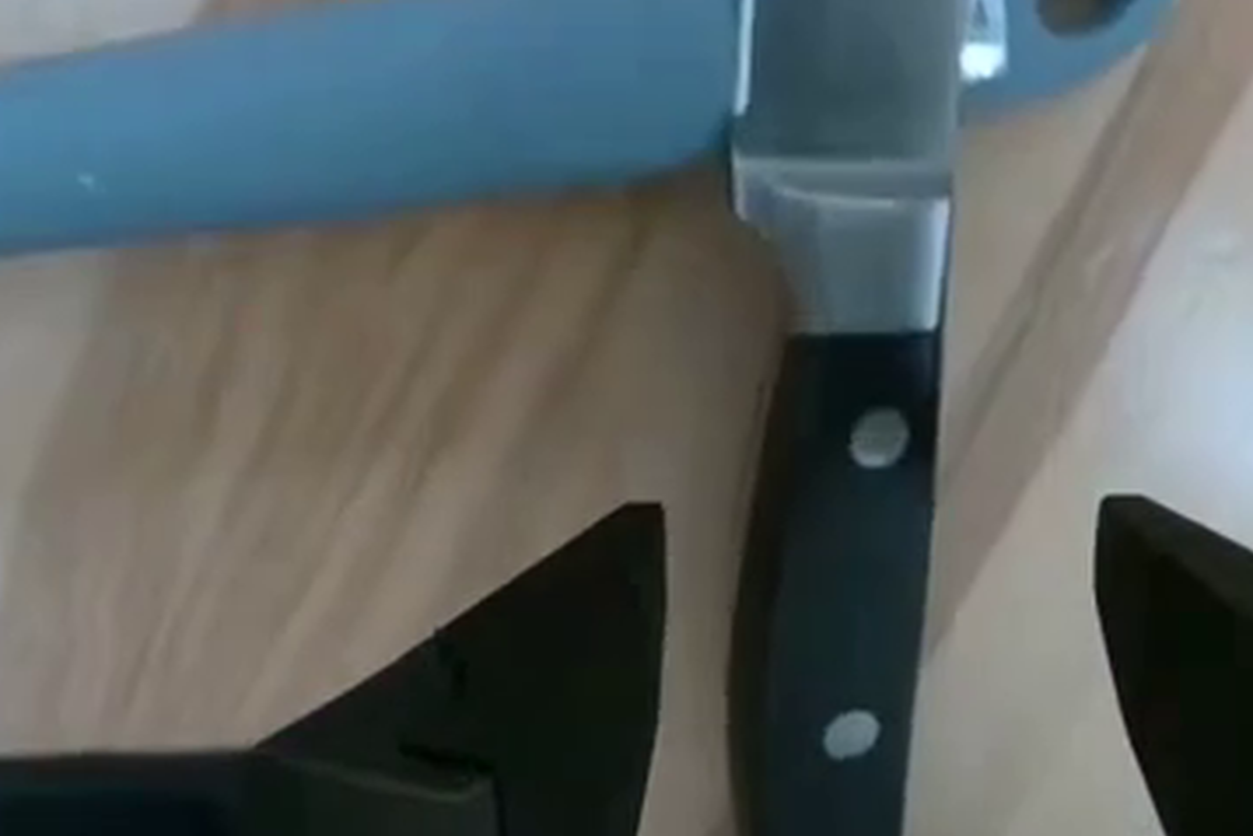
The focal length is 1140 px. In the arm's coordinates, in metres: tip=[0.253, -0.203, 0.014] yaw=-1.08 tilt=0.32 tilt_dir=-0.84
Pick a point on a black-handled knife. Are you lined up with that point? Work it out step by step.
Black-handled knife: pixel (845, 589)
Where the gripper would land: (878, 532)
Gap right in the picture ≈ -0.003 m
Gap up in the picture ≈ -0.006 m
Picture right, in the arm's axes = (cos(yaw), sin(yaw)) = (cos(-1.08), sin(-1.08)) = (0.471, -0.882)
Picture up, in the arm's axes = (-sin(yaw), cos(yaw)) = (0.882, 0.471)
Move = gap right * picture right + gap up * picture up = -0.003 * (0.471, -0.882) + (-0.006) * (0.882, 0.471) = (-0.007, 0.000) m
Goal = tip + move = (0.253, -0.203) + (-0.007, 0.000) = (0.246, -0.203) m
Distance to move = sqrt((-0.007)^2 + 0.000^2) = 0.007 m
Lined up (within 0.02 m)? 0.007 < 0.02, so yes
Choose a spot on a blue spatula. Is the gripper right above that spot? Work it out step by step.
Blue spatula: pixel (194, 117)
Where the gripper would land: (878, 532)
Gap right in the picture ≈ -0.059 m
Gap up in the picture ≈ 0.042 m
Picture right, in the arm's axes = (cos(yaw), sin(yaw)) = (cos(-1.08), sin(-1.08)) = (0.471, -0.882)
Picture up, in the arm's axes = (-sin(yaw), cos(yaw)) = (0.882, 0.471)
Move = gap right * picture right + gap up * picture up = -0.059 * (0.471, -0.882) + 0.042 * (0.882, 0.471) = (0.009, 0.072) m
Goal = tip + move = (0.253, -0.203) + (0.009, 0.072) = (0.262, -0.131) m
Distance to move = sqrt(0.009^2 + 0.072^2) = 0.073 m
Lined up (within 0.02 m)? 0.073 >= 0.02, so no
